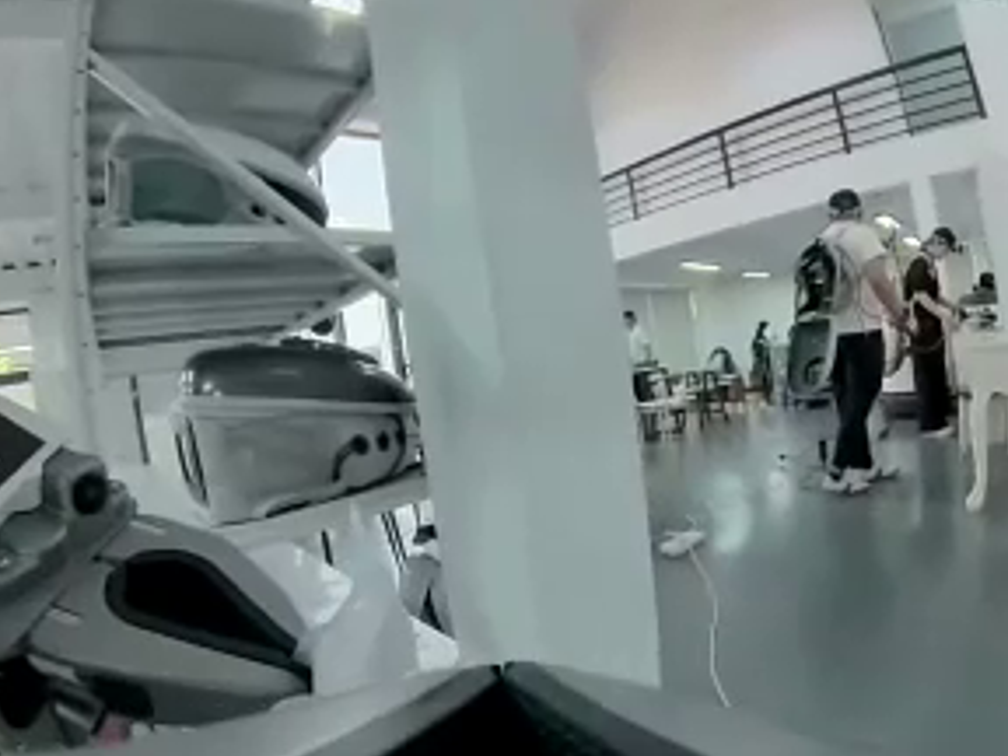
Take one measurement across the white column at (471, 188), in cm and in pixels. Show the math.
Real span: about 31.1 cm
Edge pixels: (389, 199), (597, 172)
Span in pixels = sqrt((597 - 389)^2 + (199 - 172)^2) = 210 px
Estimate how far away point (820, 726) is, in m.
1.028
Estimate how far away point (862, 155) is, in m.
4.770
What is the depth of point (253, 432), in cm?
73.2
